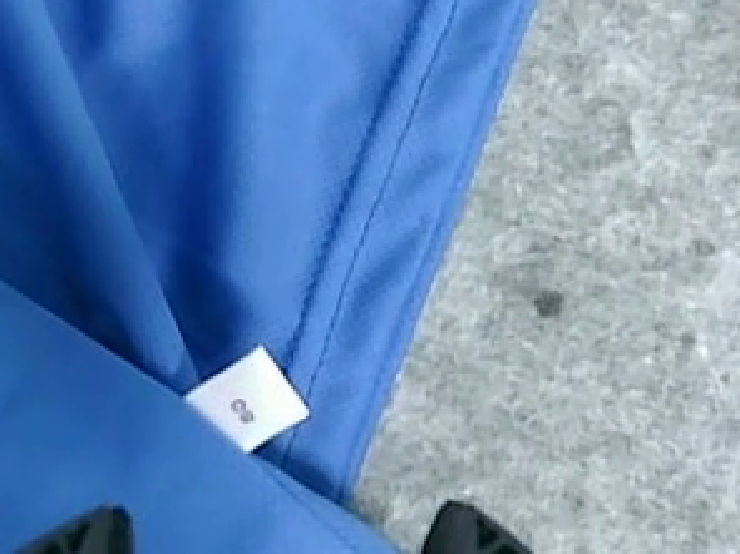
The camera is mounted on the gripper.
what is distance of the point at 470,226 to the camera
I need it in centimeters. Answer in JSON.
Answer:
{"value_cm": 23.1}
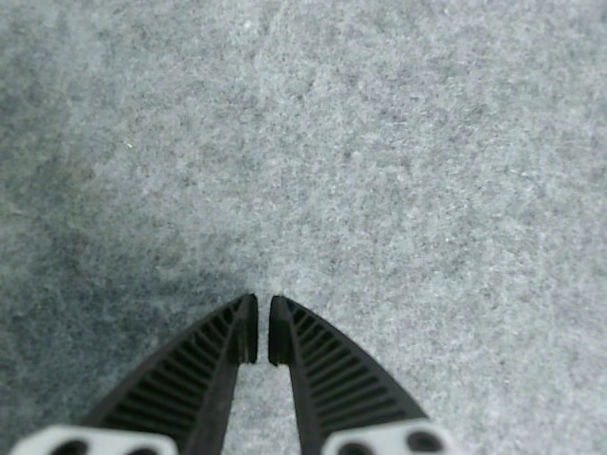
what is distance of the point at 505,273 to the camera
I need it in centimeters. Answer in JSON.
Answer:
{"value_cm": 16.3}
